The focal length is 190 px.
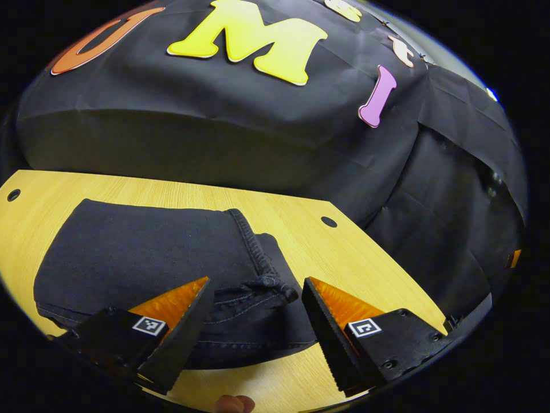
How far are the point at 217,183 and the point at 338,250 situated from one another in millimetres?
338

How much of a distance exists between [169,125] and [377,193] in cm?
76.6

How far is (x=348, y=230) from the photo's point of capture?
498 mm

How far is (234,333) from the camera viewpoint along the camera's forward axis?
123mm

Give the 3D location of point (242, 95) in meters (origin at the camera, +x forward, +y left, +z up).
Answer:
(0.316, 0.063, 0.265)

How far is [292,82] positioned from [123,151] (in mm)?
408

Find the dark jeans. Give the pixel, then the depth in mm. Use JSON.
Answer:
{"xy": [150, 258], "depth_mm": 167}

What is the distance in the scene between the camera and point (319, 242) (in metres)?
0.39

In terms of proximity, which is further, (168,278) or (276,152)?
(276,152)

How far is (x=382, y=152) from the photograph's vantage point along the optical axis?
0.57 metres

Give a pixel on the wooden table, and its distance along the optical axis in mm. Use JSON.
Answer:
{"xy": [356, 258], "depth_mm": 389}

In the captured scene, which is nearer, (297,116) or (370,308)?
(370,308)

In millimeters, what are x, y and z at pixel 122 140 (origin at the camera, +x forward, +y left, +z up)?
(243, 294, 150)

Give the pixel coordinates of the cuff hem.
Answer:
[252,252]

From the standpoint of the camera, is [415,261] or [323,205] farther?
[415,261]

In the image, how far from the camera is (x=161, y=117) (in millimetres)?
263

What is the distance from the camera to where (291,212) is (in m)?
0.46

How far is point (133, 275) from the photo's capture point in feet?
0.44

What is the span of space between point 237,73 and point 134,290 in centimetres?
43.3

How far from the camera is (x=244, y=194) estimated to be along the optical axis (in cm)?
44.6
